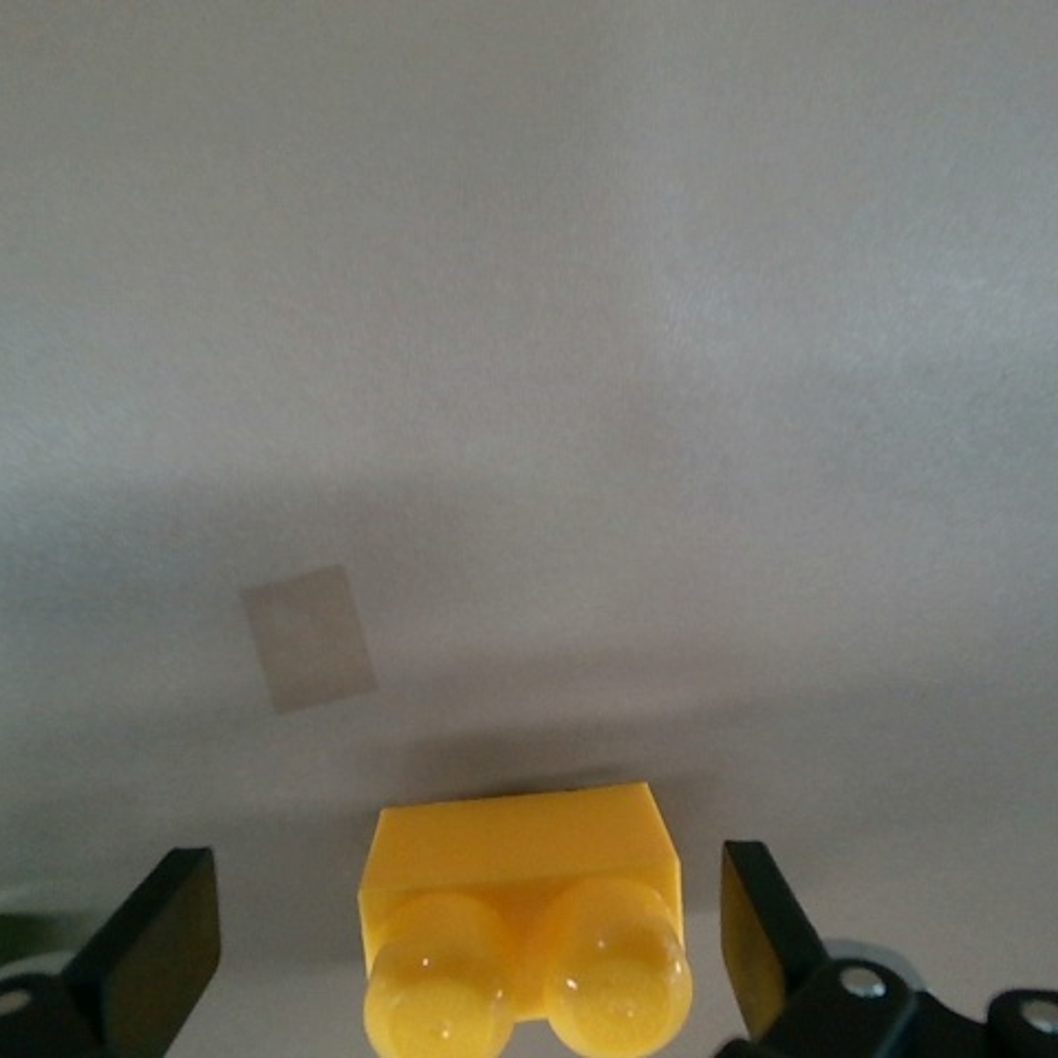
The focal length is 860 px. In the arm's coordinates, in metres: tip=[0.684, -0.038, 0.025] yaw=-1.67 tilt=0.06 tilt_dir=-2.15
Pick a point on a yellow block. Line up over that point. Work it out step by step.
Yellow block: pixel (516, 907)
Going straight down, the gripper lands at: (474, 845)
Error right in the picture ≈ 0.008 m
Error up in the picture ≈ -0.007 m
Picture right, in the arm's axes = (cos(yaw), sin(yaw)) = (cos(-1.67), sin(-1.67)) = (-0.099, -0.995)
Picture up, in the arm's axes = (-sin(yaw), cos(yaw)) = (0.995, -0.099)
Move = error right × picture right + error up × picture up = 0.008 × (-0.099, -0.995) + (-0.007) × (0.995, -0.099) = (-0.008, -0.007) m
New position = tip + move = (0.684, -0.038) + (-0.008, -0.007) = (0.676, -0.045) m
Length of the move = √((-0.008)² + (-0.007)²) = 0.011 m
Lined up to begin with (within 0.02 m)? 0.011 < 0.02, so yes
